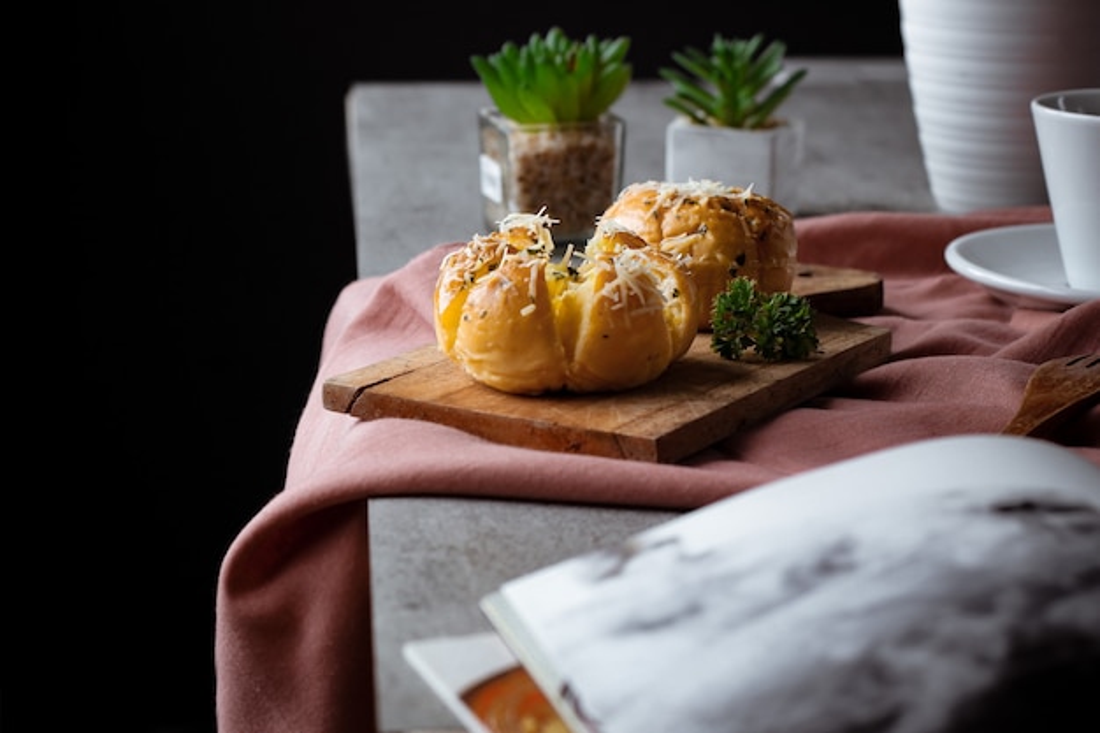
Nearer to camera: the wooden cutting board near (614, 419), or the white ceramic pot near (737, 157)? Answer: wooden cutting board
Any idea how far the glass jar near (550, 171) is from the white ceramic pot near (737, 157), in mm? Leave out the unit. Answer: 108
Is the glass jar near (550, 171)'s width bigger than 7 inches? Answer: No
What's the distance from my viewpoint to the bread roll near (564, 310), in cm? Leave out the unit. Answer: 94.1
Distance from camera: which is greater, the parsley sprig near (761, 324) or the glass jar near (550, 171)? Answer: glass jar
